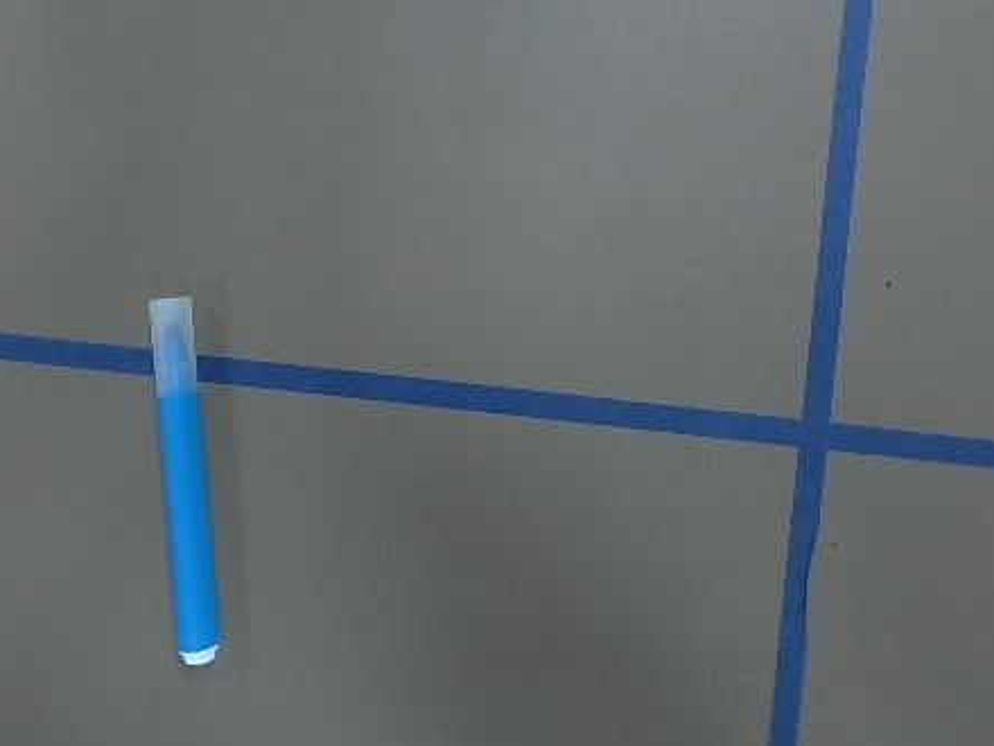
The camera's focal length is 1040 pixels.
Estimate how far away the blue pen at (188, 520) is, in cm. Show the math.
Actual size ~ 13.1 cm
Opposite edges: (170, 300), (200, 663)
Size in pixels = sqrt((200 - 170)**2 + (663 - 300)**2) = 364 px
Depth = focal length * actual size / size in pixels = 1040 * 13.1 / 364 = 37.4 cm
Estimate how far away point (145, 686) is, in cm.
38.9
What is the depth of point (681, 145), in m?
0.384
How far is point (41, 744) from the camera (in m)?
0.390
